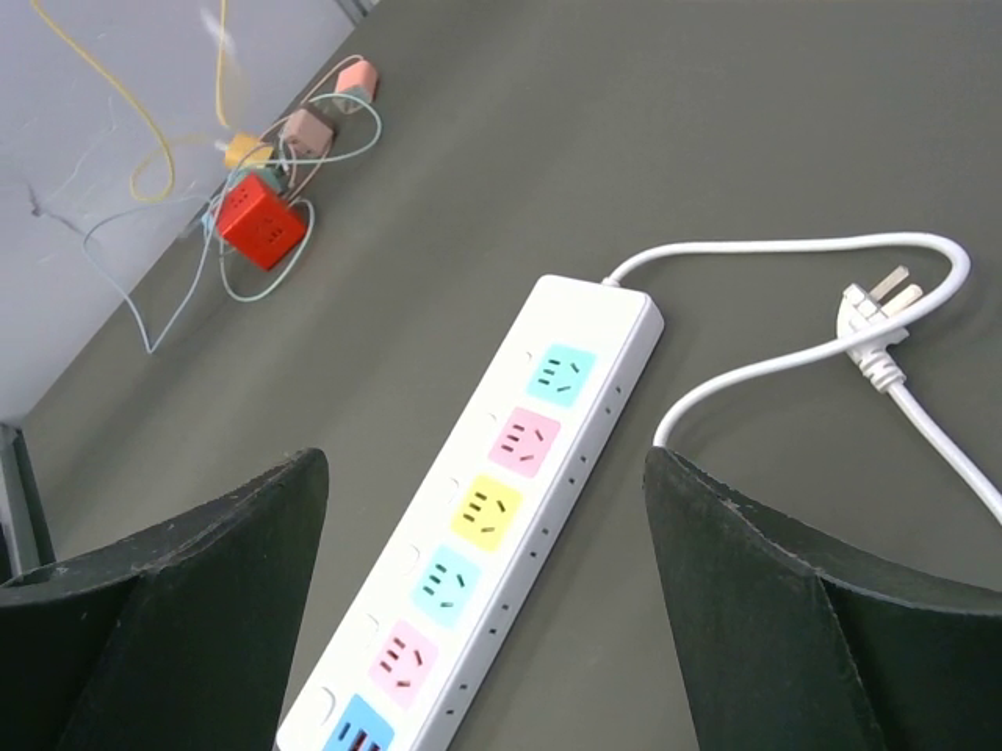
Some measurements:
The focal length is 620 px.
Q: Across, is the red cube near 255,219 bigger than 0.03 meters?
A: yes
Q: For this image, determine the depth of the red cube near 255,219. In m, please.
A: I'd say 0.569 meters.
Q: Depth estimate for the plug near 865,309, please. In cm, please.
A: The plug near 865,309 sits about 27.3 centimeters away.
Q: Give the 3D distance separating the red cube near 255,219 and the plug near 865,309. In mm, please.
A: That's roughly 505 millimeters.
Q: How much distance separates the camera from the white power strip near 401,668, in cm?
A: 29.9 centimeters, roughly.
